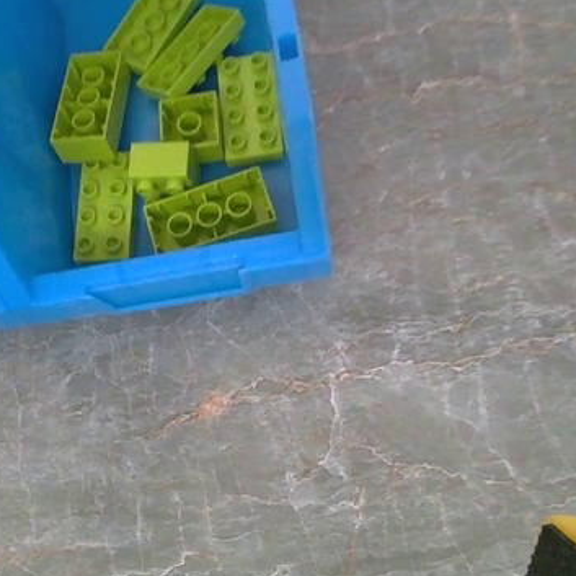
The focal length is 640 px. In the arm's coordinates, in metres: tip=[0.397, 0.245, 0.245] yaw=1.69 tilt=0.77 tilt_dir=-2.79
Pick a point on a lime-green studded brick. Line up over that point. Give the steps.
Lime-green studded brick: at (253, 134)
Where the gripper would land: (319, 511)
Gap right in the picture ≈ -0.026 m
Gap up in the picture ≈ 0.195 m
Picture right, in the arm's axes = (cos(yaw), sin(yaw)) = (cos(1.69), sin(1.69)) = (-0.119, 0.993)
Picture up, in the arm's axes = (-sin(yaw), cos(yaw)) = (-0.993, -0.119)
Move = gap right × picture right + gap up × picture up = -0.026 × (-0.119, 0.993) + 0.195 × (-0.993, -0.119) = (-0.191, -0.049) m
Goal = tip + move = (0.397, 0.245) + (-0.191, -0.049) = (0.206, 0.196) m
Distance to move = √((-0.191)² + (-0.049)²) = 0.197 m
Lined up already (within 0.02 m)? 0.197 ≥ 0.02, so no
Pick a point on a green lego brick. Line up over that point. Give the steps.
Green lego brick: at (232, 208)
Where the gripper would land: (319, 511)
Gap right in the picture ≈ -0.037 m
Gap up in the picture ≈ 0.152 m
Picture right, in the arm's axes = (cos(yaw), sin(yaw)) = (cos(1.69), sin(1.69)) = (-0.119, 0.993)
Picture up, in the arm's axes = (-sin(yaw), cos(yaw)) = (-0.993, -0.119)
Move = gap right × picture right + gap up × picture up = -0.037 × (-0.119, 0.993) + 0.152 × (-0.993, -0.119) = (-0.147, -0.055) m
Goal = tip + move = (0.397, 0.245) + (-0.147, -0.055) = (0.250, 0.190) m
Distance to move = √((-0.147)² + (-0.055)²) = 0.157 m
Lined up already (within 0.02 m)? 0.157 ≥ 0.02, so no
